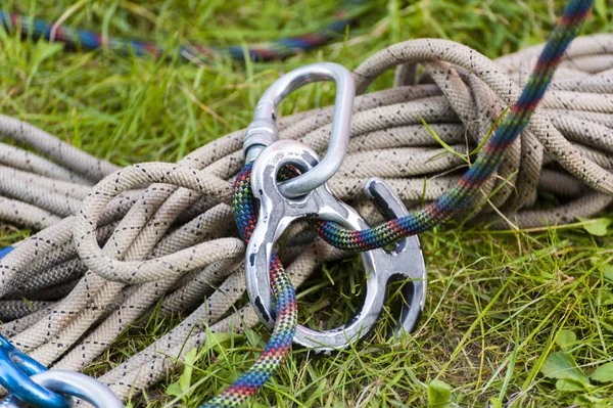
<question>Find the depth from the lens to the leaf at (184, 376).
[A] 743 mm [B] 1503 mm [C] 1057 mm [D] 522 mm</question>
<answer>A</answer>
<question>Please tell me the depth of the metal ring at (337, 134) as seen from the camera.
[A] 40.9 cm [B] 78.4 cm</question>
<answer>B</answer>
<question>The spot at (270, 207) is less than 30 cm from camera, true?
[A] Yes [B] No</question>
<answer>B</answer>
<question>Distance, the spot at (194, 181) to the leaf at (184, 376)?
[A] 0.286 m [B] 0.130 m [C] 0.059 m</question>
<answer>B</answer>
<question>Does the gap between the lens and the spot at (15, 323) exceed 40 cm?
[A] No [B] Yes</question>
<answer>B</answer>
